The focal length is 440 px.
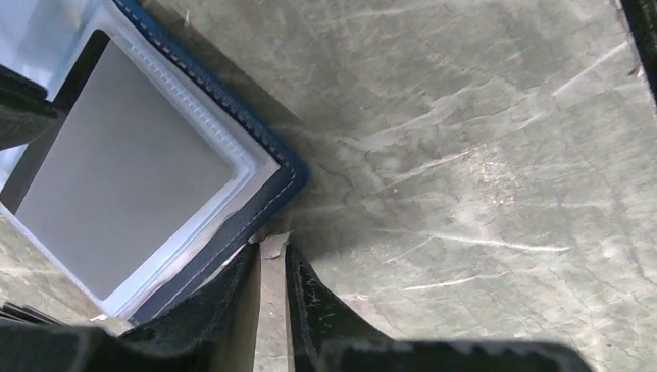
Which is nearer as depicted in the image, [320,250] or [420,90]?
[420,90]

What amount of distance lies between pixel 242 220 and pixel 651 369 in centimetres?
14.0

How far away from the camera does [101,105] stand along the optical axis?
12.4 centimetres

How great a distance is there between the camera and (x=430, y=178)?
0.13 meters

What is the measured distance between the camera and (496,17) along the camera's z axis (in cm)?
10.7

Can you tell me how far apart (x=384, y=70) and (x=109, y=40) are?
7.4 centimetres

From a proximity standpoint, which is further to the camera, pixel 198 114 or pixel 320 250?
pixel 320 250

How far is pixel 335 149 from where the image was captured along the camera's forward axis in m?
0.13

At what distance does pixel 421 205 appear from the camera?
0.438ft

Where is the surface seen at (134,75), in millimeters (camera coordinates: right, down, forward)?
(-54, -31, 119)

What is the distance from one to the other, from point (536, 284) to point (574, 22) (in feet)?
0.25

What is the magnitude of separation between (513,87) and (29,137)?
0.413 ft

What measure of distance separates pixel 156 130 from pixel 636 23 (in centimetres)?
12.0

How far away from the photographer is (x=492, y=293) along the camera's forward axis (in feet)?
0.47

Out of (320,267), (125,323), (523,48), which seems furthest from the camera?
(125,323)

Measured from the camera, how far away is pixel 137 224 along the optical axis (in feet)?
0.46

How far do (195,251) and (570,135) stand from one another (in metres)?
0.11

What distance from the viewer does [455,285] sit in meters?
0.14

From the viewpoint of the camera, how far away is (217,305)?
8.9 centimetres

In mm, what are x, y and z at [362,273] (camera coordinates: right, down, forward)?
(11, 30, 150)

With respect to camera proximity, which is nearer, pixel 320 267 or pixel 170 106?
pixel 170 106

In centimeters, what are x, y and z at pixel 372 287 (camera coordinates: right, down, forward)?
(1.5, 3.5, 15.2)

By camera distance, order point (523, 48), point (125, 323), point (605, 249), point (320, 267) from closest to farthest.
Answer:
1. point (523, 48)
2. point (605, 249)
3. point (320, 267)
4. point (125, 323)
